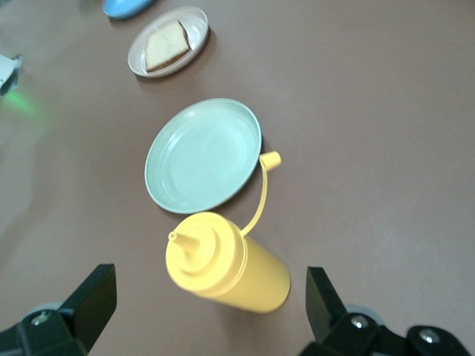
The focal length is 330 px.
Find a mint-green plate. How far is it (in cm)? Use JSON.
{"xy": [204, 152], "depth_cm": 51.1}
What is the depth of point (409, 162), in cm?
38.4
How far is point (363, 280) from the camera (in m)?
0.340
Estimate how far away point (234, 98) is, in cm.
55.6
